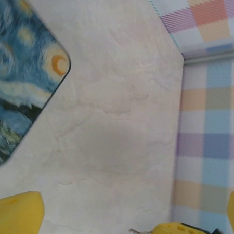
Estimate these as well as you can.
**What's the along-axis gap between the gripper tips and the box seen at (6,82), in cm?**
8.7

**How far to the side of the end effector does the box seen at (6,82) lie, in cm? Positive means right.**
-9.9

